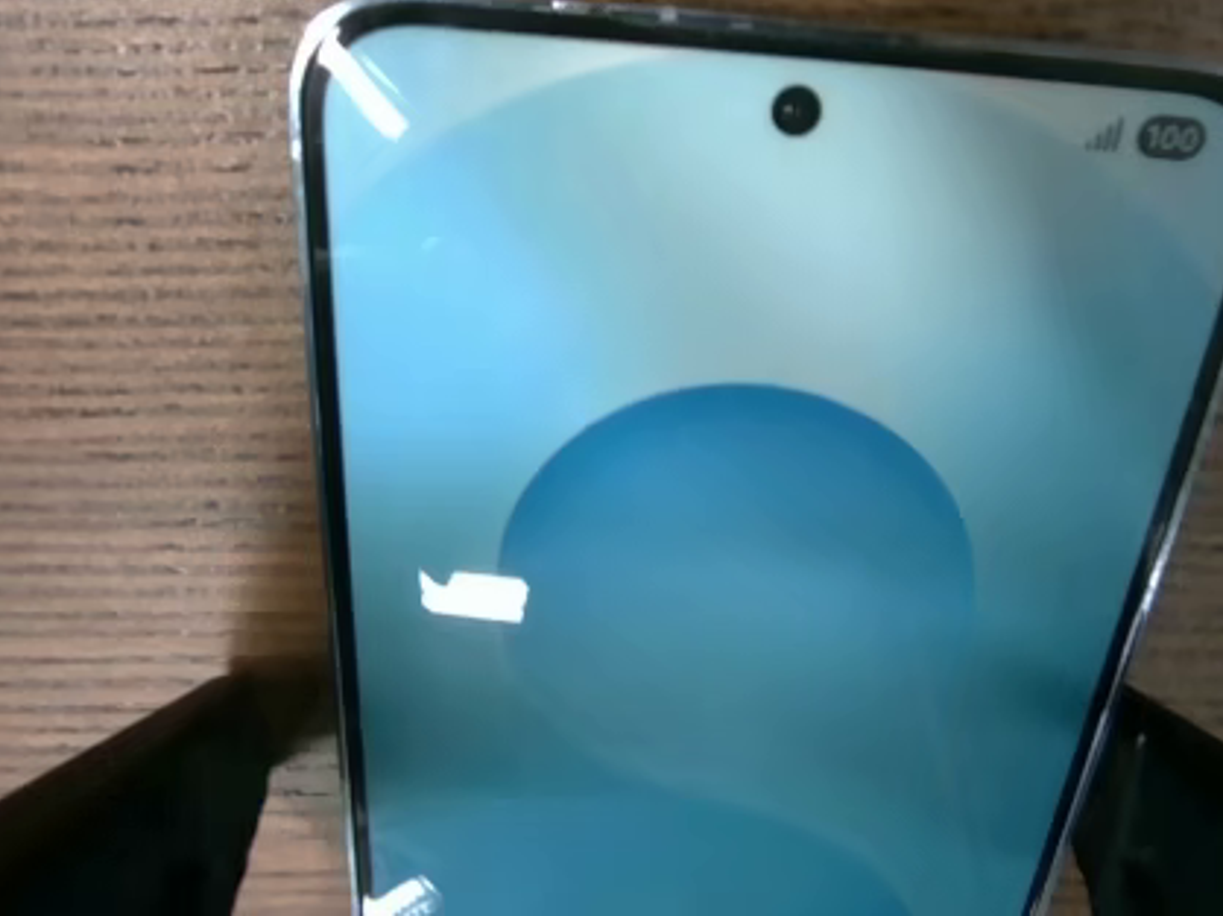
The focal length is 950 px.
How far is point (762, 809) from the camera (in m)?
0.092
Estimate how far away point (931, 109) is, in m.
0.069
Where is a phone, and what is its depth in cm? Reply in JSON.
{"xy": [779, 288], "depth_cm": 7.4}
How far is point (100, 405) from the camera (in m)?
0.085
